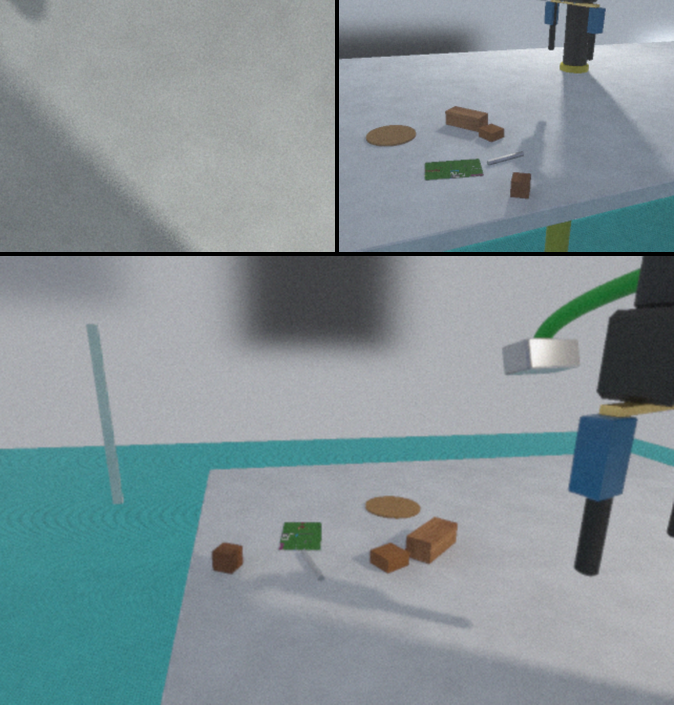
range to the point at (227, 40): 23.5 centimetres
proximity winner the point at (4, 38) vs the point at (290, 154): The point at (4, 38)
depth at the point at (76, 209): 24.7 centimetres
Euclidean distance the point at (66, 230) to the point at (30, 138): 6.6 centimetres
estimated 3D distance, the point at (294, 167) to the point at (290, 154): 1.0 centimetres
